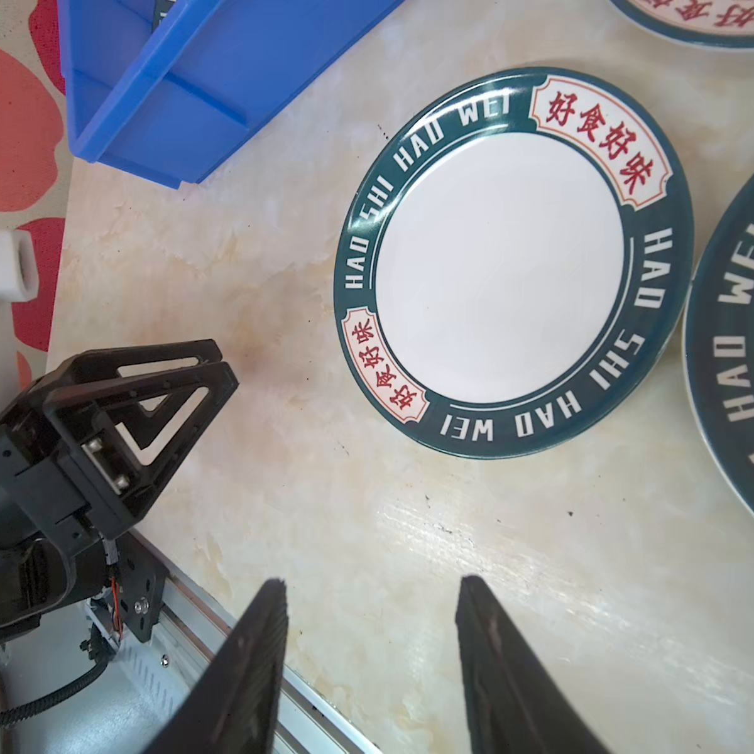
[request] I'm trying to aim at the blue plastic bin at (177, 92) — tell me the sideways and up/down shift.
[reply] Left: 12.6cm / up: 11.1cm.
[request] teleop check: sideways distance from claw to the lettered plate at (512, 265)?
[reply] Right: 7.7cm.
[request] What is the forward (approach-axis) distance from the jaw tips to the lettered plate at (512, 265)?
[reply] Approximately 15.7cm.
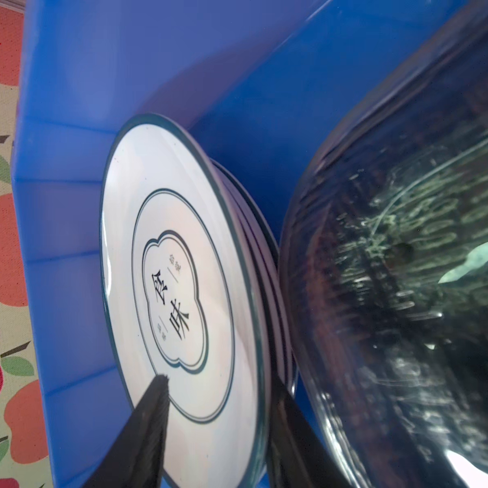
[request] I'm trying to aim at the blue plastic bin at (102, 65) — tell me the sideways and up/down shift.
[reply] Left: 4.6cm / up: 9.5cm.
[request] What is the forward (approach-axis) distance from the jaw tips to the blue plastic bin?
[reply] Approximately 7.5cm.
